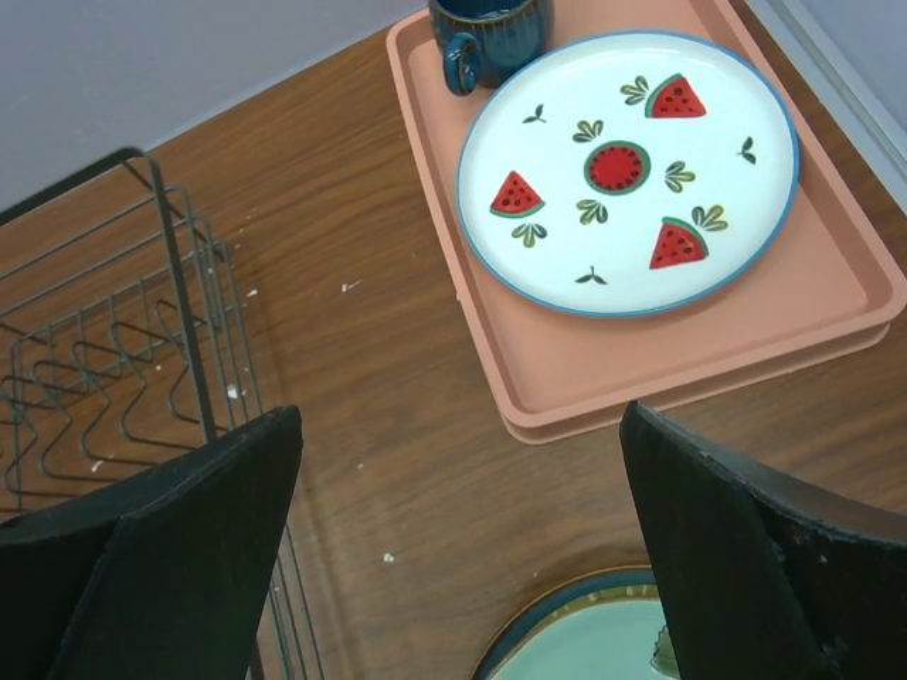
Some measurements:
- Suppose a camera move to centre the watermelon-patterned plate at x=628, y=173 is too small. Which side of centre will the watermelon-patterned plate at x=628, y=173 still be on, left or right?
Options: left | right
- right
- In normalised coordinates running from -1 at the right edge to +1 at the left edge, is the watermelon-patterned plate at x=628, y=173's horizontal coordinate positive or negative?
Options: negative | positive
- negative
